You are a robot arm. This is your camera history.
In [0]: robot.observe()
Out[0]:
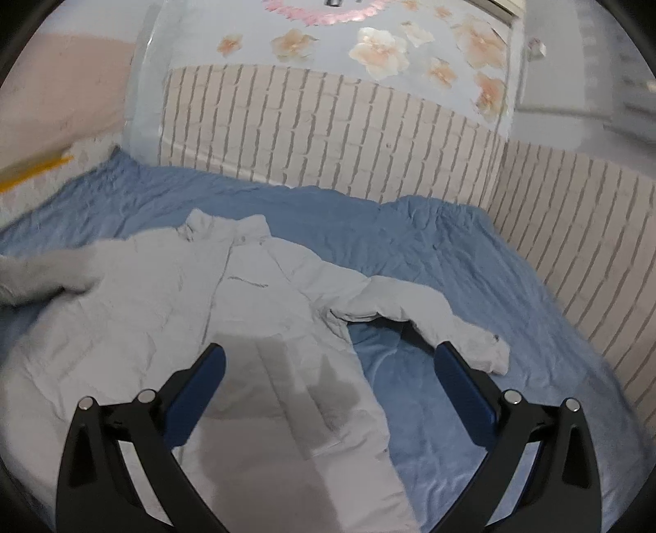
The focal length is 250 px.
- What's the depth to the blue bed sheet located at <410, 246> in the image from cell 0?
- 32.1in
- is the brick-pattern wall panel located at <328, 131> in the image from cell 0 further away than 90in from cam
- no
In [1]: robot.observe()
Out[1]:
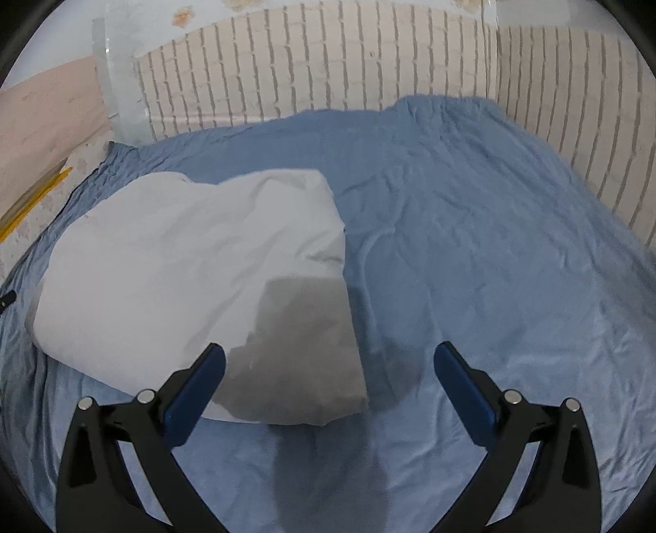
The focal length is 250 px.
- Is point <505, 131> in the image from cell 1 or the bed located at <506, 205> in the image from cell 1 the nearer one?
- the bed located at <506, 205> in the image from cell 1
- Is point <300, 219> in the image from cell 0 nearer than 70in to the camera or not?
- yes
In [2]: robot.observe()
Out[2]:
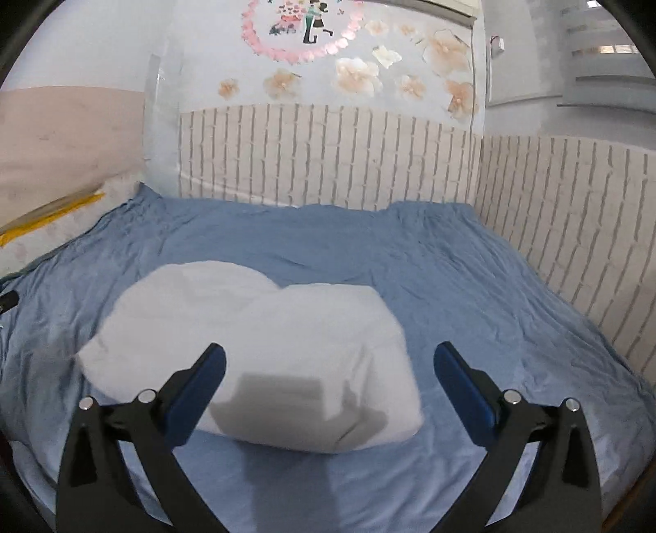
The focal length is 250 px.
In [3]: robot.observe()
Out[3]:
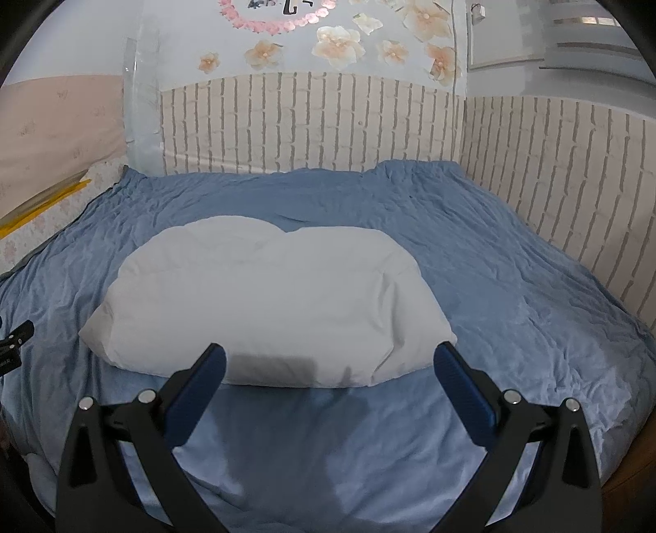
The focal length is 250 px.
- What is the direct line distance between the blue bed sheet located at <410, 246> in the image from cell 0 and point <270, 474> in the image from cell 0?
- 30.6in
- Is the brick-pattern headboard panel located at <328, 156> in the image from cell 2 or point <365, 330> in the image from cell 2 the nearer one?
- point <365, 330> in the image from cell 2
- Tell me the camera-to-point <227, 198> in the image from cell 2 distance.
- 55.1in
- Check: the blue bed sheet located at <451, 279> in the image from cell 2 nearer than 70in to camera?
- yes
